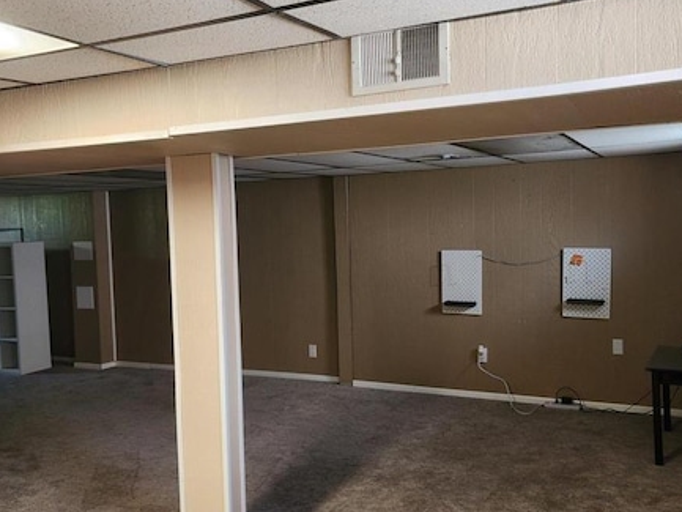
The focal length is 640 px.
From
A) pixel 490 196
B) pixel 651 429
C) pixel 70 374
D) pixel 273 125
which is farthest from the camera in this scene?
pixel 70 374

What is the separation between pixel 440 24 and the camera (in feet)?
6.27

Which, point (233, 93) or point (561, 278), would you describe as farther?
point (561, 278)

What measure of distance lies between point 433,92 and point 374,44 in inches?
10.6

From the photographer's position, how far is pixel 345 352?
6.52m

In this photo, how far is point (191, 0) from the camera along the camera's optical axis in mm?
1733

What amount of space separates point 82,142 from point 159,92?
0.42 meters

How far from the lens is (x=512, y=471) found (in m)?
4.11

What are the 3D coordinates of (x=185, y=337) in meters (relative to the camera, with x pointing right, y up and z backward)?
(-0.72, -0.38, -2.98)

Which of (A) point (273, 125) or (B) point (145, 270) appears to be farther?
(B) point (145, 270)

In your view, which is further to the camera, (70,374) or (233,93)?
(70,374)

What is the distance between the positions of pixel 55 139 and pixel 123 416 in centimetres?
362

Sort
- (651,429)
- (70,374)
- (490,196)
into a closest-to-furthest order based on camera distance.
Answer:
(651,429) → (490,196) → (70,374)

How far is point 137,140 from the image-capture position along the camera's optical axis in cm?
260

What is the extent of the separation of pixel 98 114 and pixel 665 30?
210cm

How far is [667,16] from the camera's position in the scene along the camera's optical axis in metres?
1.61

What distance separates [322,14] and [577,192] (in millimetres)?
4063

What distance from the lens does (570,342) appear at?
17.9 feet

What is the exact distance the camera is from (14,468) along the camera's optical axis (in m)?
4.58

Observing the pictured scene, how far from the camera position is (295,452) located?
4.66 m

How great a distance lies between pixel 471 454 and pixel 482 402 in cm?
133

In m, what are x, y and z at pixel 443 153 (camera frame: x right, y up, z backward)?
(0.74, 0.74, -4.55)

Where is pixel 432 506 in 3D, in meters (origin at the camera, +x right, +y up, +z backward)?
(0.53, -1.45, -3.66)
